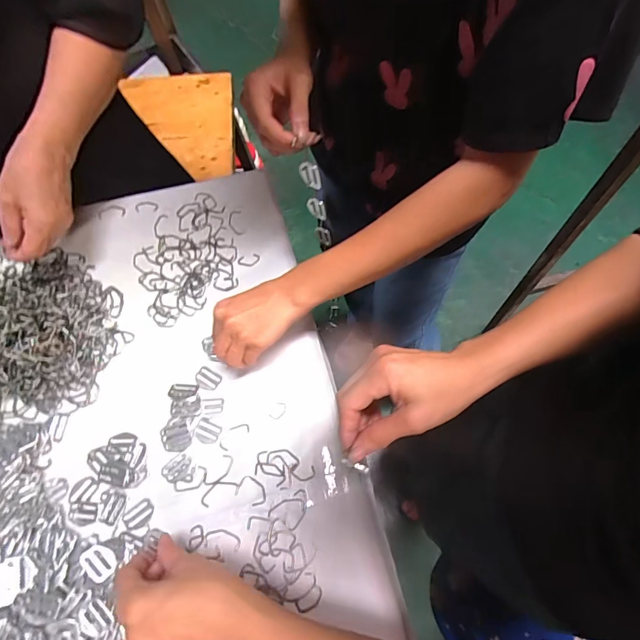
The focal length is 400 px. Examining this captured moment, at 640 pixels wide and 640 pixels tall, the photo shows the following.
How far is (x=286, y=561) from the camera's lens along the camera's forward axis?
0.406 metres

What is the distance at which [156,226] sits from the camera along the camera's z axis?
23.75 inches

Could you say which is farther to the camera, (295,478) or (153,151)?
(153,151)

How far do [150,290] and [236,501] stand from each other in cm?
29.3

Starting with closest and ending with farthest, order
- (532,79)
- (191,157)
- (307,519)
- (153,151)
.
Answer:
(532,79) < (307,519) < (153,151) < (191,157)

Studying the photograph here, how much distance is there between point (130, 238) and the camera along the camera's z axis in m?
0.598

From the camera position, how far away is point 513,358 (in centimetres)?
28.5

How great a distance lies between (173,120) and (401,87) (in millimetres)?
676

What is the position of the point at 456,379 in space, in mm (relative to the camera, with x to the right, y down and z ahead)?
(102, 45, 279)

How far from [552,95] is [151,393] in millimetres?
497

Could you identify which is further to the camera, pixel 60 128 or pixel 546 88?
pixel 60 128

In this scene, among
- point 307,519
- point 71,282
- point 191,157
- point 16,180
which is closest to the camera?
point 307,519

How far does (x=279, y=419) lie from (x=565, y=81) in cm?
41.3

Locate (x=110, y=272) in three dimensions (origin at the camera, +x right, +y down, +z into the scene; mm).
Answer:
(-267, -56, 576)

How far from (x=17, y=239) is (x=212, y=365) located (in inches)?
9.97

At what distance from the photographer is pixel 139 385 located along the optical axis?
0.507 metres

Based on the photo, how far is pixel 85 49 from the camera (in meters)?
0.501

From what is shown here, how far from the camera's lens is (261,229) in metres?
0.585

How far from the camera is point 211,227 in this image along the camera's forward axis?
596mm

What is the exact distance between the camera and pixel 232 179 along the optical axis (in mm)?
634

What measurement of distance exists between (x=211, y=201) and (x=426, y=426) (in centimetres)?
47.2

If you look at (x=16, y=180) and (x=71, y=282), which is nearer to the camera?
(x=16, y=180)

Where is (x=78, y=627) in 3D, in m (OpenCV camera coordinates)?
(-0.218, 0.286, 0.379)
